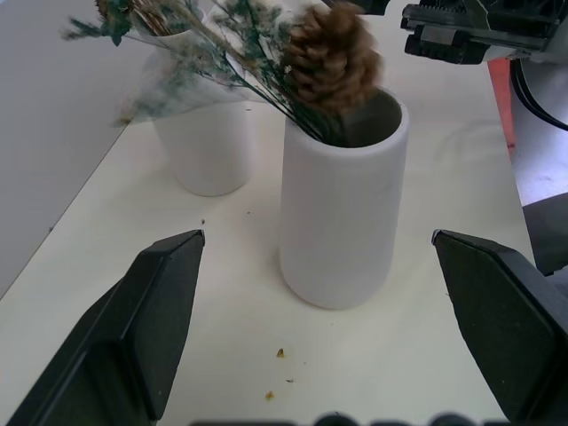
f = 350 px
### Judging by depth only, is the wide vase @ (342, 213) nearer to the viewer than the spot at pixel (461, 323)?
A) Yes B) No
B) No

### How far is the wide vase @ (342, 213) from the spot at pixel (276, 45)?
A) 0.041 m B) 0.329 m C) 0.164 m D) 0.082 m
D) 0.082 m

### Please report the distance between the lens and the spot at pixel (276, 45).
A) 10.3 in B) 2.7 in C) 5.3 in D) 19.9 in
C) 5.3 in

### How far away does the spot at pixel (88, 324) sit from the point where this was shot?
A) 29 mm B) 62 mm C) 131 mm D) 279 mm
B) 62 mm

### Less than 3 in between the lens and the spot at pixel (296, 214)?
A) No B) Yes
A) No

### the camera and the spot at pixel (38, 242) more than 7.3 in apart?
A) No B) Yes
B) Yes

